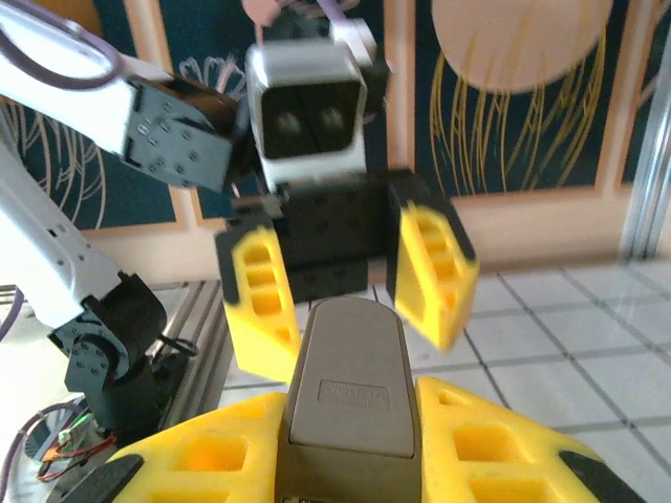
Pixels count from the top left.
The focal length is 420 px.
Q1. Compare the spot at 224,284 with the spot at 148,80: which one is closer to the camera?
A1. spot at 224,284

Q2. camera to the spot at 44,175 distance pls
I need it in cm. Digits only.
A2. 63.2

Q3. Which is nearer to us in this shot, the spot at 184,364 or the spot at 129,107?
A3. spot at 129,107

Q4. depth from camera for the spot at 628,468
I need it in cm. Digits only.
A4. 34.4

